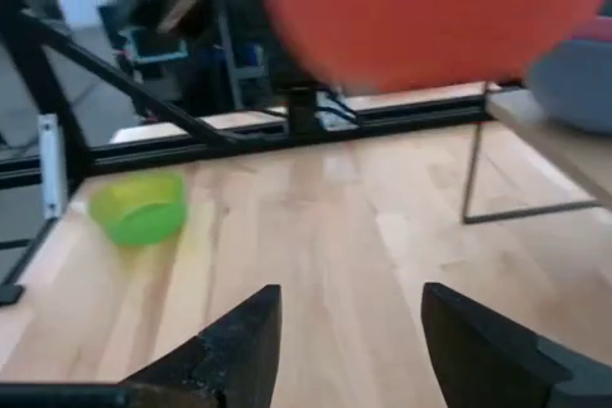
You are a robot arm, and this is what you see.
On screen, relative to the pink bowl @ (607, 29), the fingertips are lower.
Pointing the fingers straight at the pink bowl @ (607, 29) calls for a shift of 155 mm right and 80 mm up.
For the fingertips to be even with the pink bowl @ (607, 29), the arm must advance 157 mm.
